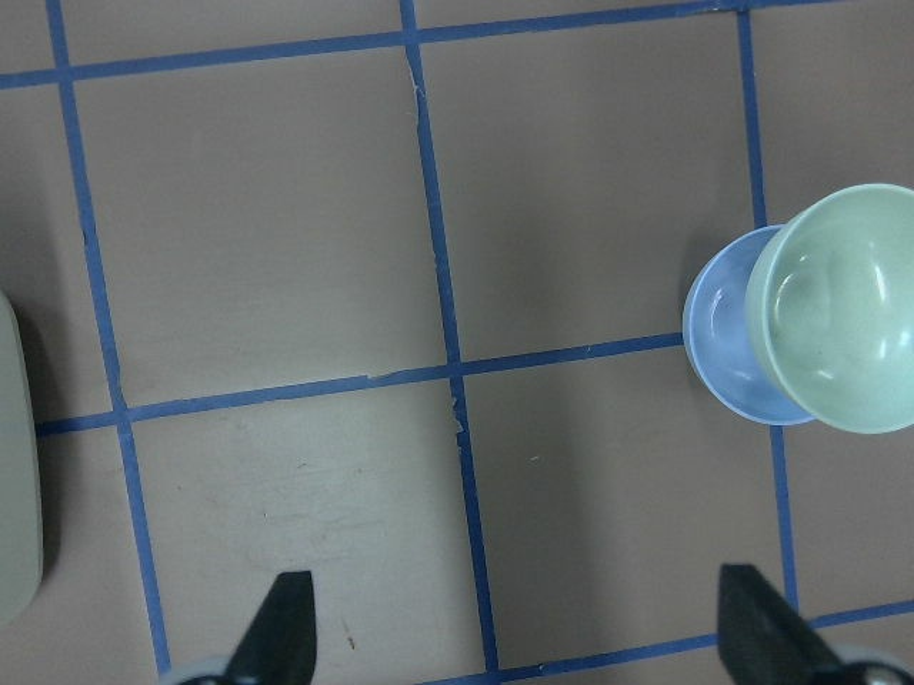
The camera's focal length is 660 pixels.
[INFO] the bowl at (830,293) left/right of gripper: right
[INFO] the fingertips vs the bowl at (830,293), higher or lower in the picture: lower
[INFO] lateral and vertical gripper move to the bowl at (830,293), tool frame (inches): right 9.8 and up 2.4
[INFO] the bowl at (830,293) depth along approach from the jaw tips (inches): 12.4
